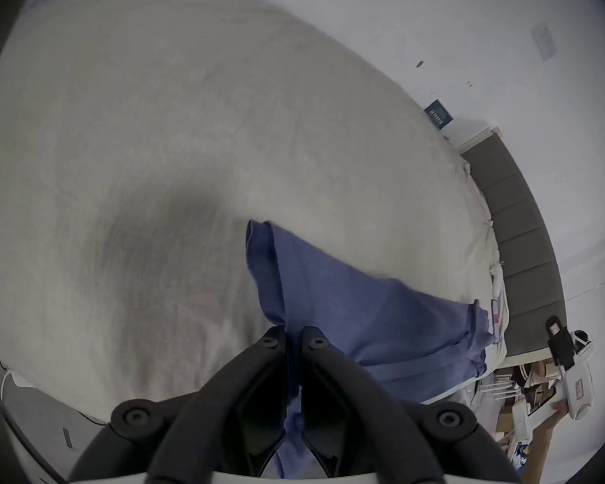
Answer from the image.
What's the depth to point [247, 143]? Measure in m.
Roughly 0.201m from the viewpoint.
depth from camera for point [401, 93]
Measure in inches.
Roughly 30.7in from the viewpoint.
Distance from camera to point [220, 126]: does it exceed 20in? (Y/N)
N
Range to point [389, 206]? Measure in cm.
It's 31.9cm away.
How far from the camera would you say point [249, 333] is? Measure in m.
Point [249, 333] sits about 0.153m away.
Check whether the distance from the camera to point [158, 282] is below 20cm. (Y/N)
Y
